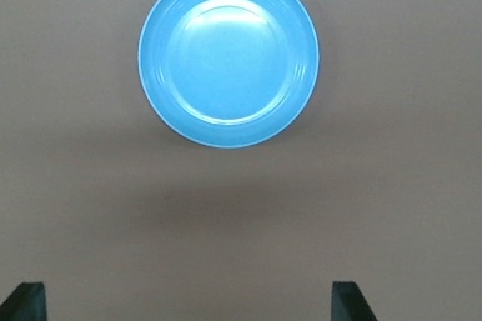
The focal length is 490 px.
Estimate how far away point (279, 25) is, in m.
0.540
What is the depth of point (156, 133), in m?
0.563
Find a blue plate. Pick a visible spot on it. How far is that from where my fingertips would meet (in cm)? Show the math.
Where the fingertips would meet: pixel (190, 292), depth ≈ 16.4 cm
Blue plate: pixel (230, 53), depth ≈ 54.6 cm
Forward = object depth - fingertip depth = 54.6 - 16.4 = 38.2 cm
Right of the fingertips ≈ 2.1 cm
Down from the fingertips ≈ -12.5 cm
Distance = √(forward² + right² + down²) = √(38.2² + 2.1² + (-12.5)²) = 40.2 cm
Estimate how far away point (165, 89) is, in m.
0.542
